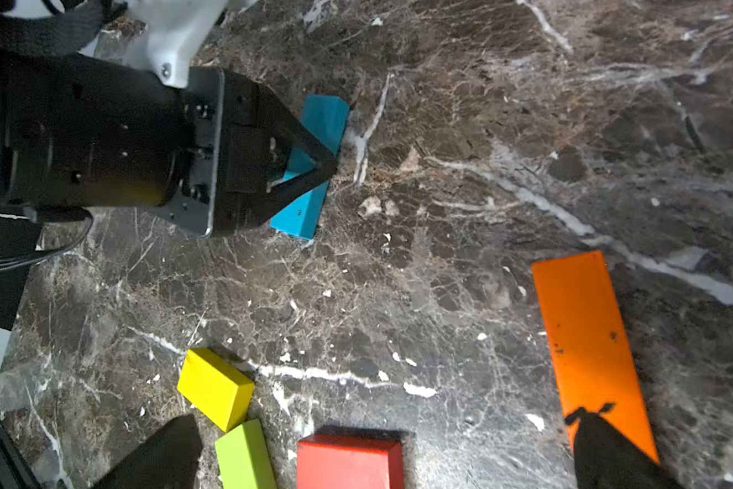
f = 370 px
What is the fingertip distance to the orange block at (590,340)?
Distance is 10.3 centimetres.
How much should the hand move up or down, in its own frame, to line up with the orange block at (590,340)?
You'd move 2.1 centimetres down.
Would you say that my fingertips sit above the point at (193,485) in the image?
Yes.
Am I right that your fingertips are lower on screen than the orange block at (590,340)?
Yes.
